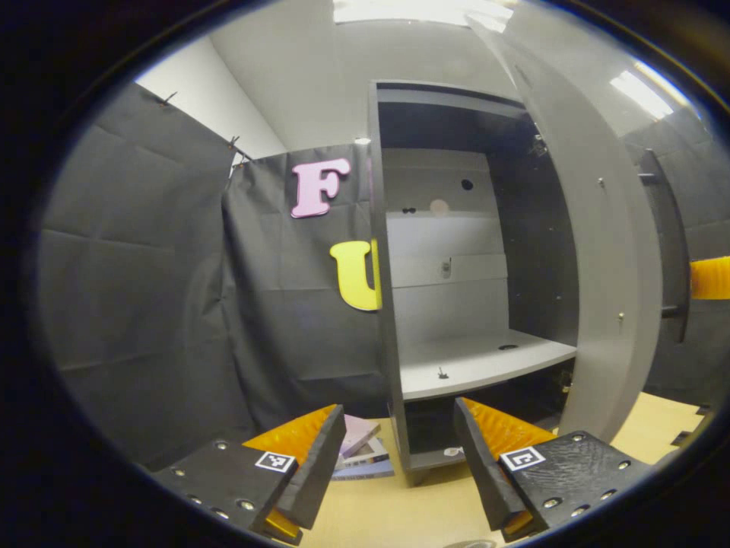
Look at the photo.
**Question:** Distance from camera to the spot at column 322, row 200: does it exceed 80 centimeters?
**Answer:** Yep.

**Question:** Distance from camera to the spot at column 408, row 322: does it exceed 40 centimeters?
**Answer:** Yep.

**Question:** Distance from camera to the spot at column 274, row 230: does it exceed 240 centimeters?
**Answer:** Nope.

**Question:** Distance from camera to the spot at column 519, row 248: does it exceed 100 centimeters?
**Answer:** Nope.

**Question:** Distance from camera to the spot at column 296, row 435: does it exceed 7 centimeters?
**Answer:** Yep.

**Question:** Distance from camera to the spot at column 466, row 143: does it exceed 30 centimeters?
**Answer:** Yep.

